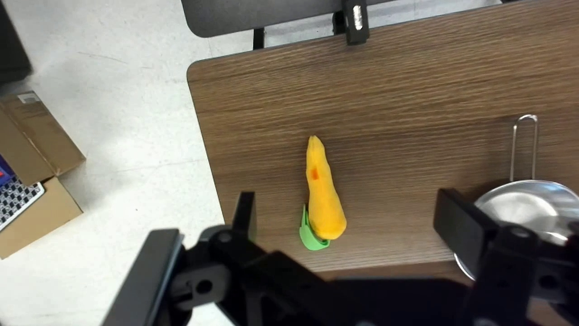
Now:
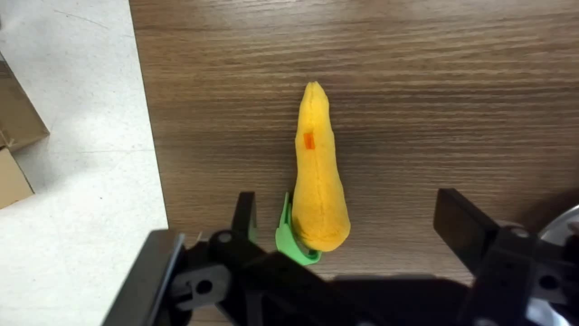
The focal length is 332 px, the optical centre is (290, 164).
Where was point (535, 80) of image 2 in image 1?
[451, 120]
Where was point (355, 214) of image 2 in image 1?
[350, 213]
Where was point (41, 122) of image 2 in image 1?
[78, 150]
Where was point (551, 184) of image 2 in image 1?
[473, 181]
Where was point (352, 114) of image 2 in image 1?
[340, 151]
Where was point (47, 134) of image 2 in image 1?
[84, 159]
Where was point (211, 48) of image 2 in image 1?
[246, 120]
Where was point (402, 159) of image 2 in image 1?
[375, 175]
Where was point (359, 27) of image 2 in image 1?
[338, 100]
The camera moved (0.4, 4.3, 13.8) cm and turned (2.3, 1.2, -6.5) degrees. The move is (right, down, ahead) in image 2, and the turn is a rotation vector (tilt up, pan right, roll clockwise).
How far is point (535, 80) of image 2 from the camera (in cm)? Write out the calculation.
Match in image 1: (451, 120)
Lens distortion: small
With the camera's turn undone = (451, 120) rotated by (-2.3, -1.2, 6.5) degrees = (445, 152)
Disparity in x = 445 - 535 = -90 px
Pixels from centre = 445 - 290 = 155 px
Depth = (focal length * move right - pixels from centre * move ahead) / disparity = (332 * 0.4 - 155 * 13.8) / (-90) = (132.8 - 2139) / (-90) = -2006.2 / (-90) = 22.3 cm
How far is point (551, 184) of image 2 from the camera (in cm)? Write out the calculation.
Match in image 1: (473, 181)
Lens distortion: small
With the camera's turn undone = (473, 181) rotated by (-2.3, -1.2, 6.5) degrees = (461, 214)
Disparity in x = 461 - 551 = -90 px
Pixels from centre = 461 - 290 = 171 px
Depth = (focal length * move right - pixels from centre * move ahead) / disparity = (332 * 0.4 - 171 * 13.8) / (-90) = (132.8 - 2359.8) / (-90) = -2227 / (-90) = 24.7 cm
